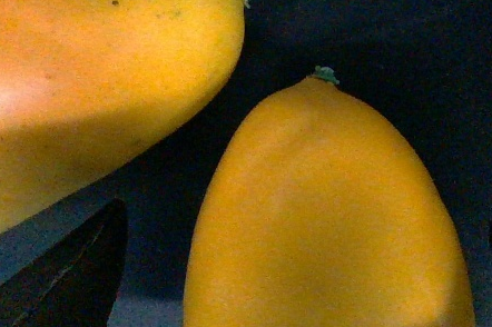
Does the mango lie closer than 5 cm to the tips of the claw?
Yep
